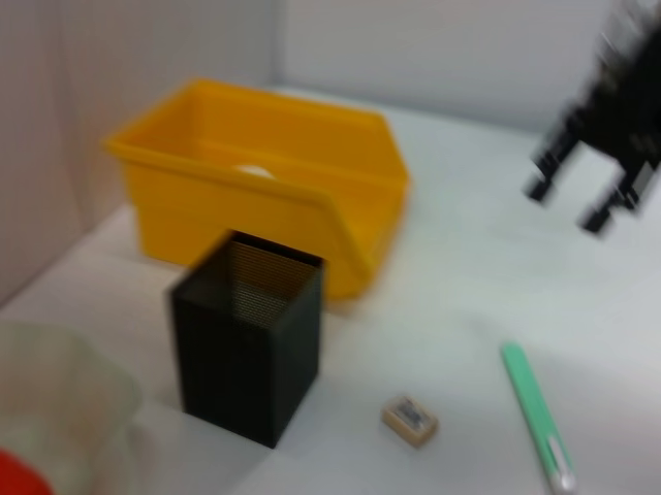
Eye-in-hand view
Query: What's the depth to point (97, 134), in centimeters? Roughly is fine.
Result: 56 centimeters.
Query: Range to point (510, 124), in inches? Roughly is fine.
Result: 32 inches.
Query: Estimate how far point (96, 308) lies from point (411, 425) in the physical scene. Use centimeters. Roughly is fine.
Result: 27 centimeters.
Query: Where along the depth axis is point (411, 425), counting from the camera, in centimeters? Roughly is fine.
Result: 41 centimeters.
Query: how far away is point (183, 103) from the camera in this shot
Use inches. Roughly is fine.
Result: 22 inches.
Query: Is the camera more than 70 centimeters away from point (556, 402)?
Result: No.
